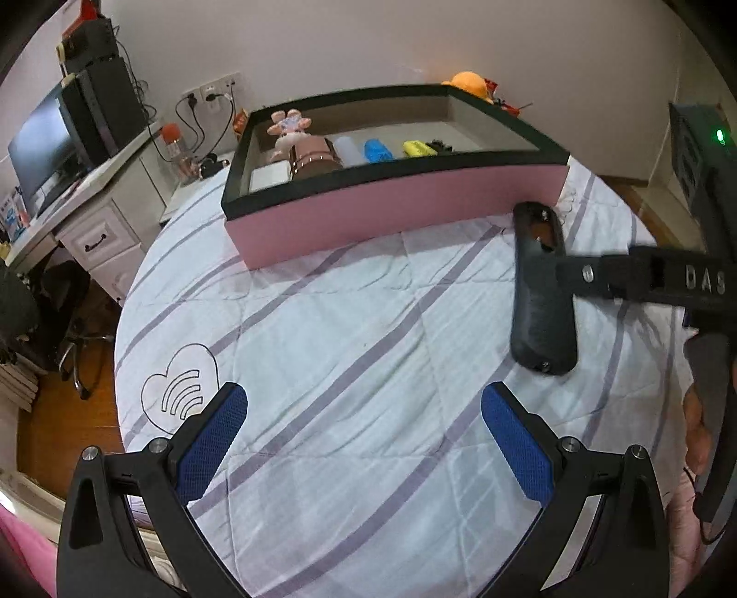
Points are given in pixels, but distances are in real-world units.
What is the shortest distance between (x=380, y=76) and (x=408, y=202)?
107.9cm

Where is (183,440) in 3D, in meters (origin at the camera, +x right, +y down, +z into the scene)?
(-0.055, 0.043, 0.067)

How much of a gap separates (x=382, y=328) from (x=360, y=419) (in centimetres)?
5.3

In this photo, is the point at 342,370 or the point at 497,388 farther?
the point at 342,370

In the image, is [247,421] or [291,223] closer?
[247,421]

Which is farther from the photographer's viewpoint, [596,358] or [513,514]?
[596,358]

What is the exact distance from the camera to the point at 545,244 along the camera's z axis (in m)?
0.170

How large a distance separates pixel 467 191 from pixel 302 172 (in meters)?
0.123

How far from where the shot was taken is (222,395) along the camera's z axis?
0.309ft

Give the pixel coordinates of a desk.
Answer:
(92,193)

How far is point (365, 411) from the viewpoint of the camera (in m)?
0.130

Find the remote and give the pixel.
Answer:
(544, 294)

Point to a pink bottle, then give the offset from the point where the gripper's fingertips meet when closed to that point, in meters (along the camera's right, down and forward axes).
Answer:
(313, 161), offset (-0.036, -0.140, 0.059)

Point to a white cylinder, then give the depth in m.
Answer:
[348, 150], 0.239 m

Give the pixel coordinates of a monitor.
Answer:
(41, 156)

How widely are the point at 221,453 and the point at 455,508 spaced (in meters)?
0.101

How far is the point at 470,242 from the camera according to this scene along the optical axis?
193 mm

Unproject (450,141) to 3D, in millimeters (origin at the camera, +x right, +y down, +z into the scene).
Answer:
(106, -195, 289)

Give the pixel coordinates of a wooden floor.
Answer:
(60, 422)

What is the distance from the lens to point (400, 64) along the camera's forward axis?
82.7 cm

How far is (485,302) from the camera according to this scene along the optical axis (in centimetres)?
16.2

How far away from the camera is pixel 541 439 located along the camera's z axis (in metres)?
0.066

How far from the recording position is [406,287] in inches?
6.81
